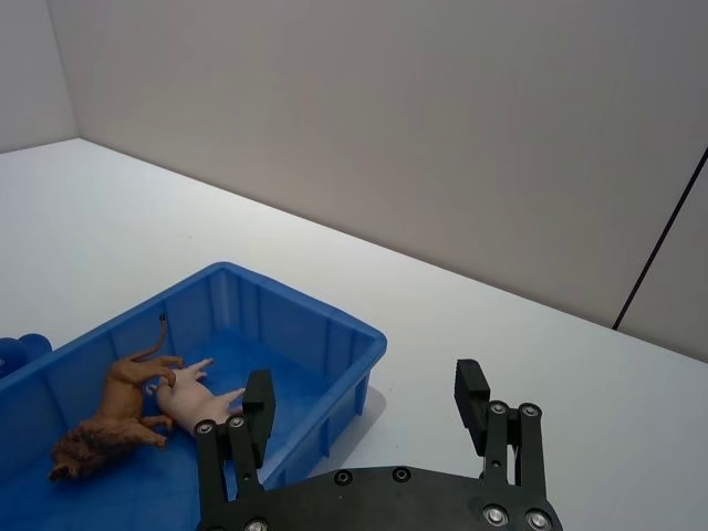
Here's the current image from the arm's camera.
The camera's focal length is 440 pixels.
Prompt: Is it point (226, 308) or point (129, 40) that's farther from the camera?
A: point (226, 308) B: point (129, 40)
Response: B

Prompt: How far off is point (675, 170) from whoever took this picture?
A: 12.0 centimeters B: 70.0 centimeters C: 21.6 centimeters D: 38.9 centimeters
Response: D

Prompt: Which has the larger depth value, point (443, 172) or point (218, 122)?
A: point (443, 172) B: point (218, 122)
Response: B

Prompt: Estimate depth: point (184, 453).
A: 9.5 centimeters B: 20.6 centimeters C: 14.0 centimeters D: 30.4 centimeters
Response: D

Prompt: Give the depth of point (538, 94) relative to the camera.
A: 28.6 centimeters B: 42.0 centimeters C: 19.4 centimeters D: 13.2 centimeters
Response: B

